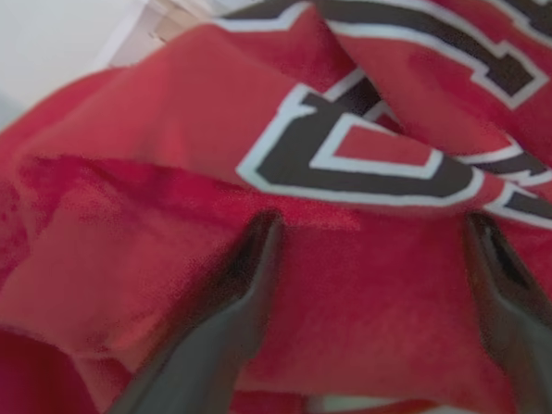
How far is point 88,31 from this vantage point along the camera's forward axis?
166 millimetres

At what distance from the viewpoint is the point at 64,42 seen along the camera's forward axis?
0.548ft

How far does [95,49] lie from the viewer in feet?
0.551

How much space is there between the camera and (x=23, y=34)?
0.544ft

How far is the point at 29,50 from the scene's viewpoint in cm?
16.7
